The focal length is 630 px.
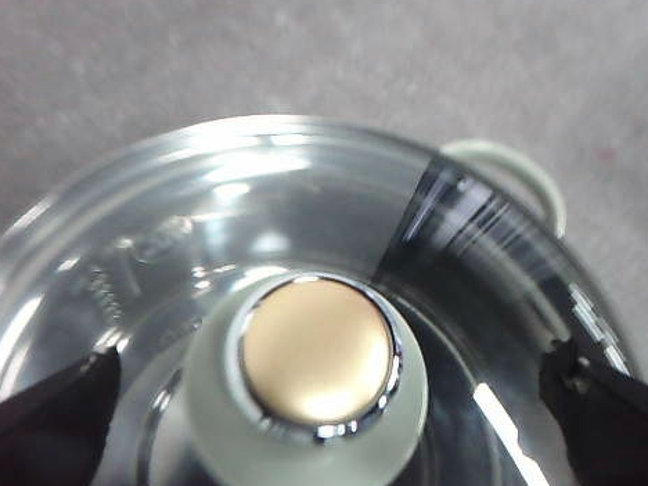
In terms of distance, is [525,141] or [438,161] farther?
[525,141]

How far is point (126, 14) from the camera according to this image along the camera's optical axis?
47.7cm

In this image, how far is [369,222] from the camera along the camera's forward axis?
0.283 meters

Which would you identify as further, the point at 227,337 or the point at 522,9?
the point at 522,9

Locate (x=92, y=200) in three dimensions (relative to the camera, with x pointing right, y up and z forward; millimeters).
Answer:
(-90, 17, 246)

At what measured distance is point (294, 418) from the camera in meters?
0.160

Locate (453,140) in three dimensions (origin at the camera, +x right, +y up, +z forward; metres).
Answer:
(0.094, 0.074, 0.452)

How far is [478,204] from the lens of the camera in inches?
10.65

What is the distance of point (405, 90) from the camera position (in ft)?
1.546

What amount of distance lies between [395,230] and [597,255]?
8.12 inches

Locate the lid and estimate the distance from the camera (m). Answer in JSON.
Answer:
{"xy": [227, 201], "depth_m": 0.269}

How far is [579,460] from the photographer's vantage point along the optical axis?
0.118 metres

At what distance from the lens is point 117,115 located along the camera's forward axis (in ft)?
1.417

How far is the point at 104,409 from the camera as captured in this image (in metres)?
0.123

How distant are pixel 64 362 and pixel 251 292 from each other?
10.1cm

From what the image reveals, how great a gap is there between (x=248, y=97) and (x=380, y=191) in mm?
208

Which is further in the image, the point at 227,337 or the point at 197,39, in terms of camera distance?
the point at 197,39

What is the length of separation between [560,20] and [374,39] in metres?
0.167
